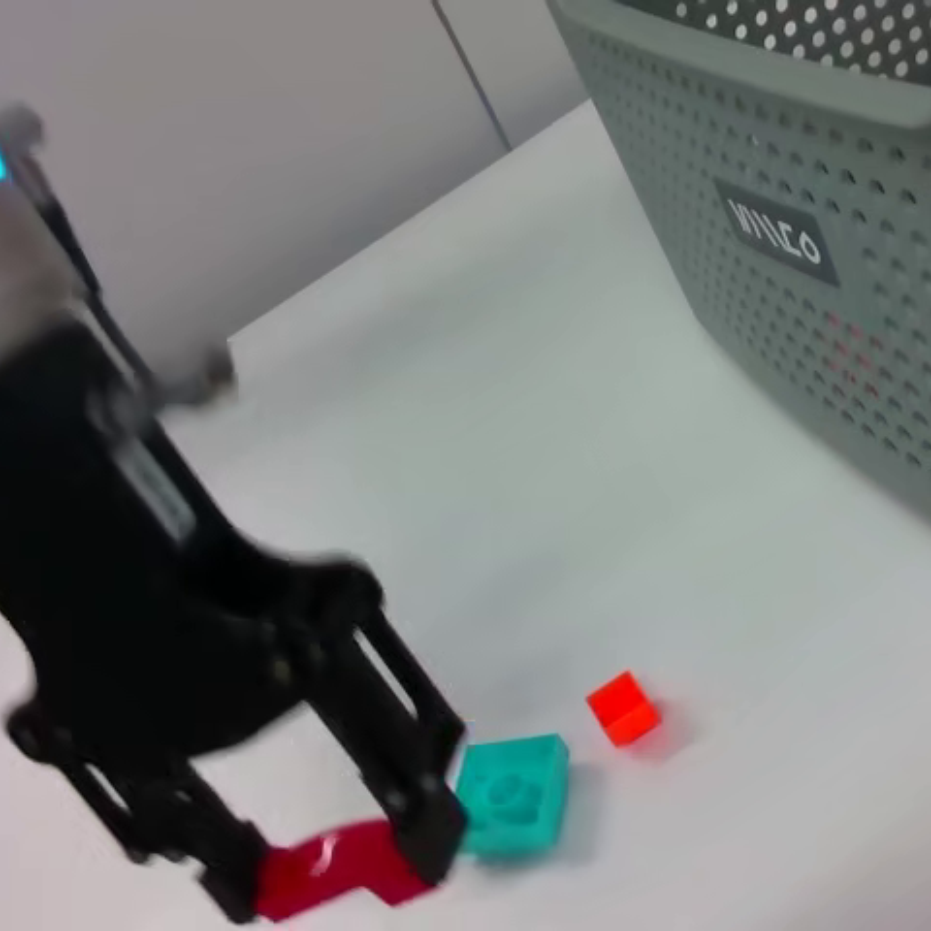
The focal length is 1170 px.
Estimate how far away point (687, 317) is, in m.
0.492
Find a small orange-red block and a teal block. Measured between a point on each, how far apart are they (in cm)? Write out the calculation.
Small orange-red block: at (621, 706), depth: about 33.4 cm
Teal block: at (514, 780), depth: about 33.6 cm
Gap in the image plane: about 3.7 cm
Depth gap = 33.6 - 33.4 = 0.2 cm
Distance = sqrt(gap in the image plane^2 + depth gap^2) = sqrt(3.7^2 + 0.2^2) = 3.7 cm
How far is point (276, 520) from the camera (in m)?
0.517
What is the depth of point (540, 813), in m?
0.321
